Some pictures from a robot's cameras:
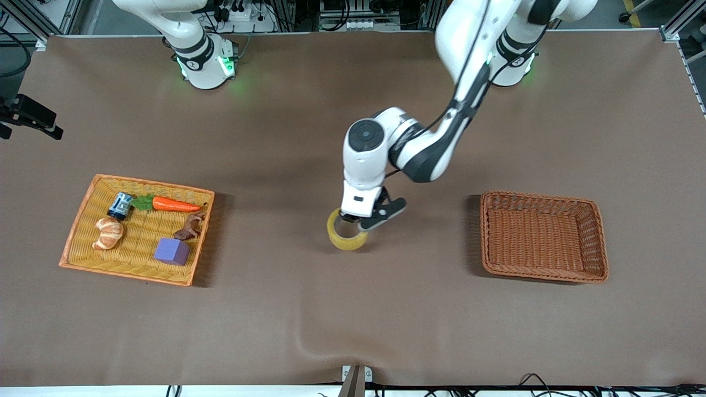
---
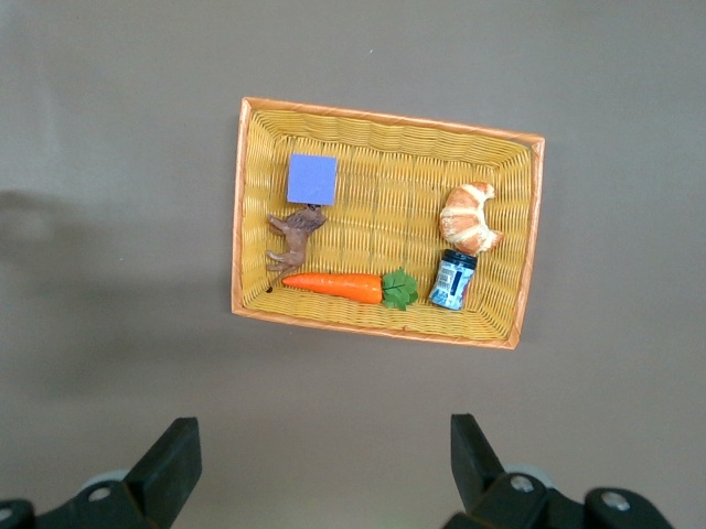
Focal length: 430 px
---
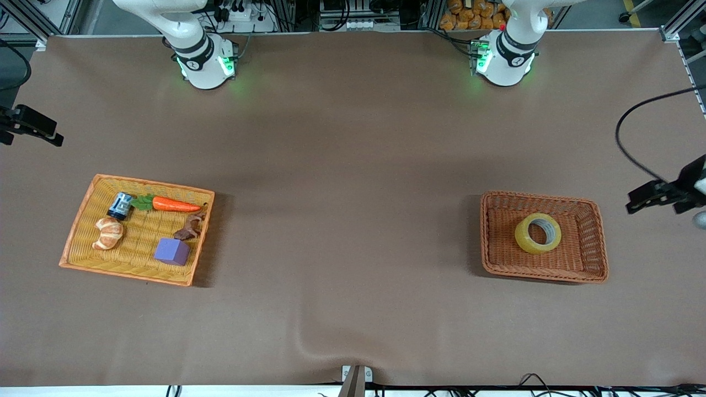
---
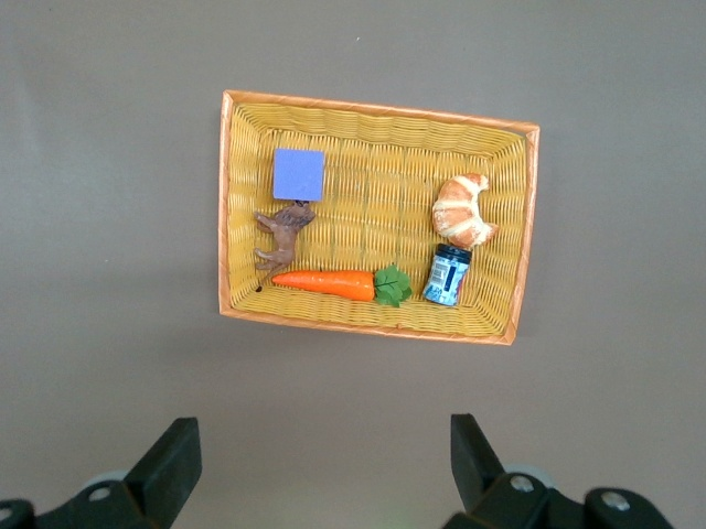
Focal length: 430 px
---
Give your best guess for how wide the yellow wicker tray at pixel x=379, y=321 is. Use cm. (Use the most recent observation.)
27.9 centimetres.
